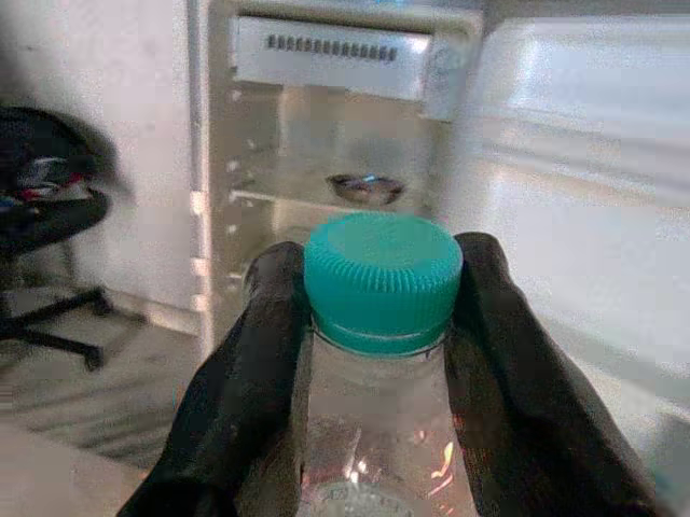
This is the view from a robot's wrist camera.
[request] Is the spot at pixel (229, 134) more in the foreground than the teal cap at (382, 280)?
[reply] Nope.
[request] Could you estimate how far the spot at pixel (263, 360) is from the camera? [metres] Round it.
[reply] 0.06 metres.
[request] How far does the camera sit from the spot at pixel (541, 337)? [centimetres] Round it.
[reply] 7 centimetres.
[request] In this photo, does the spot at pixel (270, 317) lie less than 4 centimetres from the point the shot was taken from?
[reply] Nope.
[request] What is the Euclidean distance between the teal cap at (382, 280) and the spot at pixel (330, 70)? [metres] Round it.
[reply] 0.63 metres.
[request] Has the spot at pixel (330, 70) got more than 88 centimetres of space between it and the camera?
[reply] Nope.
